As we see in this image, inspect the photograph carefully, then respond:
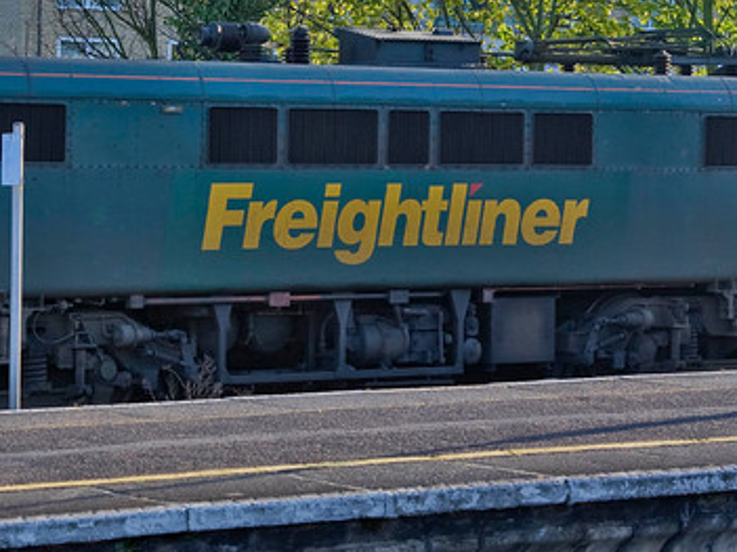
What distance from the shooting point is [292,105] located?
20.4 m

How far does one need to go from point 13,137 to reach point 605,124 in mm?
7892

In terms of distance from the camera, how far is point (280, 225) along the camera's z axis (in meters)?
20.4

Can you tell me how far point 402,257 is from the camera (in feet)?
69.8

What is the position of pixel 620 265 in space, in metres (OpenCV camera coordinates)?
(2.87, -0.13, 22.95)

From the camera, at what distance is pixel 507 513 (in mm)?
11973

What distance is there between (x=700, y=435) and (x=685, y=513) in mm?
2419

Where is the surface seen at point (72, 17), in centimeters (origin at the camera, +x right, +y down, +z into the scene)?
(-696, -609, 4579)

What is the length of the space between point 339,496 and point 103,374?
8680 mm

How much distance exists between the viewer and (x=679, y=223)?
23362 mm

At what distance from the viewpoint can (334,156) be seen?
20750mm

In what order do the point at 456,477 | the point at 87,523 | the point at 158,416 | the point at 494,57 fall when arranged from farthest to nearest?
the point at 494,57 → the point at 158,416 → the point at 456,477 → the point at 87,523

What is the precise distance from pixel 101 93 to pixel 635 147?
22.1 feet

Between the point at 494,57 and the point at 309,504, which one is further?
the point at 494,57

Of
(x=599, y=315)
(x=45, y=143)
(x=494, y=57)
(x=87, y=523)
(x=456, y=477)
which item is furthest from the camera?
(x=494, y=57)

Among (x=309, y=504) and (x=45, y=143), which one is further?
(x=45, y=143)

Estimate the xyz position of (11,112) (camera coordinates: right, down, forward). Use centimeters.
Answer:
(-346, -159, 1887)

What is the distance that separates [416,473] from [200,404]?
4.55 meters

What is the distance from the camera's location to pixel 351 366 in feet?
70.1

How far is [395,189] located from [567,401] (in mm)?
4500

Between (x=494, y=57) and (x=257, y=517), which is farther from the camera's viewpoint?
(x=494, y=57)

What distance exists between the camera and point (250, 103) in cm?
2023

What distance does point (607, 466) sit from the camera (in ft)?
42.6
